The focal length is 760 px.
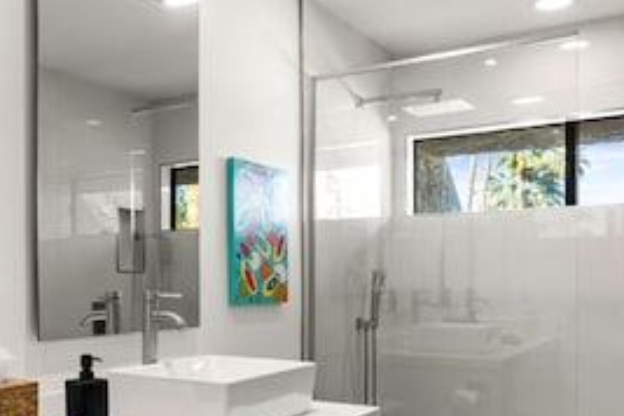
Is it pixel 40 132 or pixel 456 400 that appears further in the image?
pixel 456 400

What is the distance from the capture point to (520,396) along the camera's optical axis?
117 inches

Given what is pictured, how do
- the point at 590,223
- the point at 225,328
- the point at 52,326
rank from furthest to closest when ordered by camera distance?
the point at 590,223
the point at 225,328
the point at 52,326

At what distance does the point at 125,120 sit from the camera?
6.99 ft

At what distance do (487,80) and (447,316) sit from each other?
87 cm

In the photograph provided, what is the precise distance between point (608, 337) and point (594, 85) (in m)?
1.10

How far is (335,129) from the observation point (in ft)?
10.5

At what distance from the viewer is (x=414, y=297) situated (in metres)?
3.03

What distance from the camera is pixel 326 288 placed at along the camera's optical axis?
315cm

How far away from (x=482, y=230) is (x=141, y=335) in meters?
1.44

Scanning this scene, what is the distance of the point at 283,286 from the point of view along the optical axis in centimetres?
295

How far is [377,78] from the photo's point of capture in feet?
10.3

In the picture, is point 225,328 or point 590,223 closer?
point 225,328

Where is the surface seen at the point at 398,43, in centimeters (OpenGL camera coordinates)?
(39, 79, -394)

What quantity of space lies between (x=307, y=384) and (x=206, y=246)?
664mm

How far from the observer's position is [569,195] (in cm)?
337

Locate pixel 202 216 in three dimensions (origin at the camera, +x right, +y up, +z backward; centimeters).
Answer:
(-37, -3, -248)

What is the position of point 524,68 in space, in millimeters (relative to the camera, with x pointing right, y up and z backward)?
(722, 480, -2939)

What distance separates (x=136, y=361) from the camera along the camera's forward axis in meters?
2.12

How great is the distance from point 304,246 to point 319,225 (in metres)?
0.11

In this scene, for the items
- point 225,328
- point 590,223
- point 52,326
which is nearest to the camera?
point 52,326

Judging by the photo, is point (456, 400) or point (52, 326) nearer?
point (52, 326)

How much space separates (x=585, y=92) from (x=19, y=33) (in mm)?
2498
